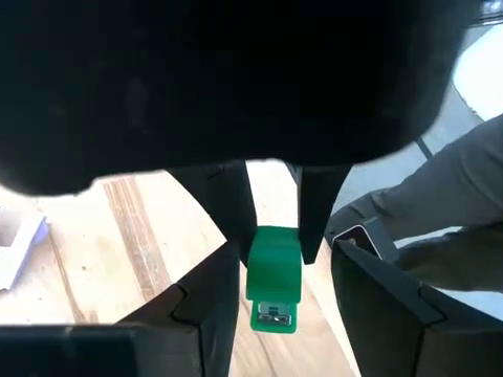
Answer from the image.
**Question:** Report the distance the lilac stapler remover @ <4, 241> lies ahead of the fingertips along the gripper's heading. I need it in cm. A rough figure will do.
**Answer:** Something like 10 cm.

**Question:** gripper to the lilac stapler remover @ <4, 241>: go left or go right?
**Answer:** left

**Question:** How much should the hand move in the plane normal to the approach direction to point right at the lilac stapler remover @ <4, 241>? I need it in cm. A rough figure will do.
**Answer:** Shift 18 cm to the left and 5 cm down.

